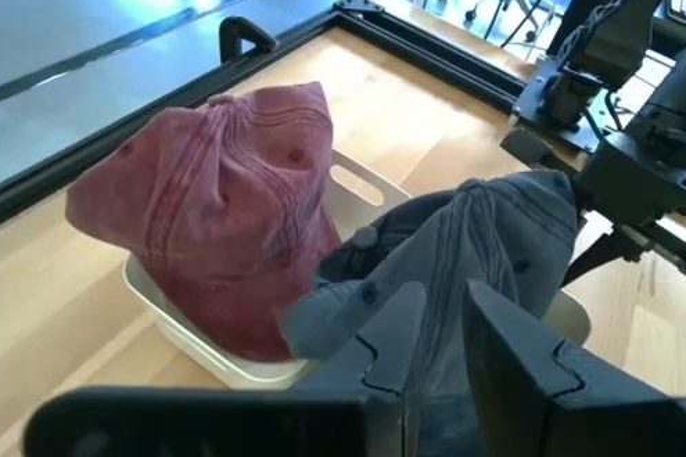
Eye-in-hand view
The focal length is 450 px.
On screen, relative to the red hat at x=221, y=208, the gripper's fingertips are lower.
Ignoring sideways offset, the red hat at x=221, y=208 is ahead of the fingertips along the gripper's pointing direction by 15.9 cm.
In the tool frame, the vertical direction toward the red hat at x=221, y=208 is down.
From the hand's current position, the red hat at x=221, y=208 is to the left.
